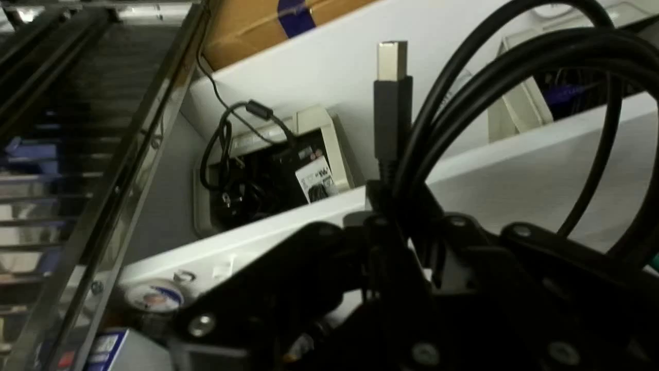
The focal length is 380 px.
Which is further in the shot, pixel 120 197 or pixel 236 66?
pixel 236 66

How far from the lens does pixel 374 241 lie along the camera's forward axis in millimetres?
113

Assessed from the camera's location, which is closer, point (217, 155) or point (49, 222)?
point (49, 222)

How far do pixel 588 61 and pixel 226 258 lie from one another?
0.27m

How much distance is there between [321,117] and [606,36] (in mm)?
457

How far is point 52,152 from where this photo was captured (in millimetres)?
404

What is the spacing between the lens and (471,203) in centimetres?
30.5

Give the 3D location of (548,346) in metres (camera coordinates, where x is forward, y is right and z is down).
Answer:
(0.069, 0.040, 0.029)

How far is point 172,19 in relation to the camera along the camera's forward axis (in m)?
0.66

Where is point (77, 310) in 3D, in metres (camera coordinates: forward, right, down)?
(0.285, -0.191, 0.094)

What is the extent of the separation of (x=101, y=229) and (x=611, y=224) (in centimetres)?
44.9

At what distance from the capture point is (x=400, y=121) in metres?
0.15

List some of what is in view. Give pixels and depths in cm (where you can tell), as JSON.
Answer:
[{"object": "coiled black cable", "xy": [577, 44]}, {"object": "pale bin", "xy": [312, 121], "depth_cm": 56.7}]

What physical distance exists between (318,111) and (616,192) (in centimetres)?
38.7

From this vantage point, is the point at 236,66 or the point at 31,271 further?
the point at 236,66

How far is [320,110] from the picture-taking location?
577 millimetres

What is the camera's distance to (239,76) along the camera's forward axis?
57.3 centimetres

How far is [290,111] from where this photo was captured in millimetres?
609
